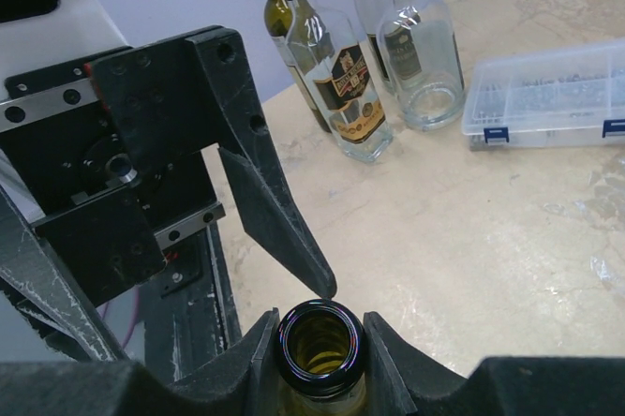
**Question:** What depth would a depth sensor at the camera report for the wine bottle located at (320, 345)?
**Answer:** 13.0 centimetres.

